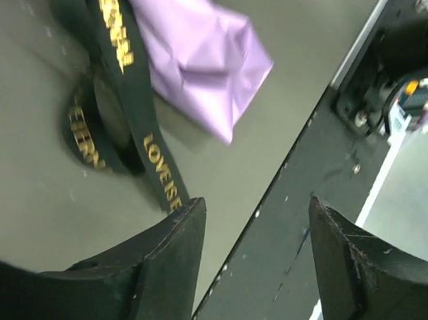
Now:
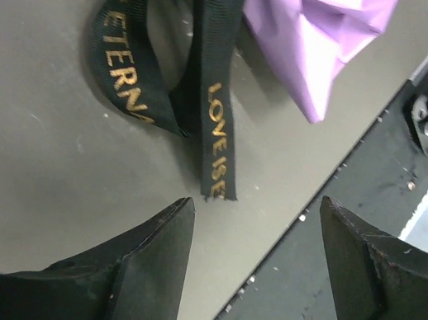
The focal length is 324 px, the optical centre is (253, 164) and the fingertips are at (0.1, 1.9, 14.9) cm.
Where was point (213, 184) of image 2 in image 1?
[170, 203]
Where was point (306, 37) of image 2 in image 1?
[195, 95]
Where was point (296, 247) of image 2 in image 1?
[258, 237]
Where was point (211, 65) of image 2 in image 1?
[140, 125]
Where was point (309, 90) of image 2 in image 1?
[214, 127]
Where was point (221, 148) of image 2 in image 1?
[166, 177]
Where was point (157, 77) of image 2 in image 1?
[108, 144]
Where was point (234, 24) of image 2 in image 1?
[147, 98]
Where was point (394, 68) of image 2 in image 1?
[312, 80]
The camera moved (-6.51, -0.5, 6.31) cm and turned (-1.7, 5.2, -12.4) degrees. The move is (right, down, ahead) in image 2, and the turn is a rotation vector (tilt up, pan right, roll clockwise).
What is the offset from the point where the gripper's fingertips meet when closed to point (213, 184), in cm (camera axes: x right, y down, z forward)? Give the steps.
Same point in image 1: (170, 203)
Lens distortion: small
With the camera's turn undone = (170, 203) rotated by (1.7, -5.2, 12.4) degrees = (133, 172)
Parallax in x = 133 - 213 = -80 px
Pixels from centre = 133 - 253 = -120 px
Depth = (focal length * move right - pixels from centre * move ahead) / parallax = (324 * (-6.51) - (-120) * 6.31) / (-80) = (-2109.24 - (-757.2)) / (-80) = -1352.04 / (-80) = 16.9 cm
Right of the camera = (x - centre x) * depth / focal length = (213 - 253) * 16.9 / 324 = -2.1 cm
Down from the camera = (y - centre y) * depth / focal length = (184 - 164) * 16.9 / 324 = 1.0 cm
Offset = (right, down, depth) - fingertips = (-2.1, 1.0, 16.9) - (0.1, 1.9, 14.9) = (-2.2, -0.9, 2.0) cm
Between the fingers? no
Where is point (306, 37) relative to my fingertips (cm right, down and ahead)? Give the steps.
Same point in image 1: (195, 95)
Lens distortion: small
With the camera's turn undone = (195, 95) rotated by (1.7, -5.2, 12.4) degrees = (182, 69)
Parallax in x = 182 - 306 = -124 px
Pixels from centre = 182 - 253 = -71 px
Depth = (focal length * move right - pixels from centre * move ahead) / parallax = (324 * (-6.51) - (-71) * 6.31) / (-124) = (-2109.24 - (-448.01)) / (-124) = -1661.23 / (-124) = 13.4 cm
Right of the camera = (x - centre x) * depth / focal length = (306 - 253) * 13.4 / 324 = 2.2 cm
Down from the camera = (y - centre y) * depth / focal length = (37 - 164) * 13.4 / 324 = -5.3 cm
Offset = (right, down, depth) - fingertips = (2.2, -5.3, 13.4) - (0.1, 1.9, 14.9) = (2.1, -7.2, -1.5) cm
Between the fingers? no
